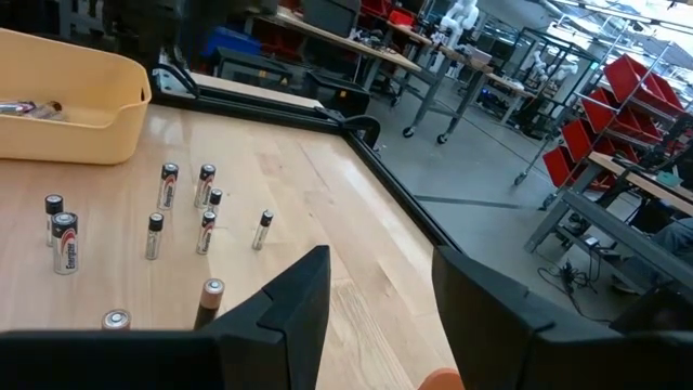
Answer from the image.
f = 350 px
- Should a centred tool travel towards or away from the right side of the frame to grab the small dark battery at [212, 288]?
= away from
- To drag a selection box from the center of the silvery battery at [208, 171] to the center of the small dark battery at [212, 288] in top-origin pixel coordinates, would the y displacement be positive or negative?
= positive
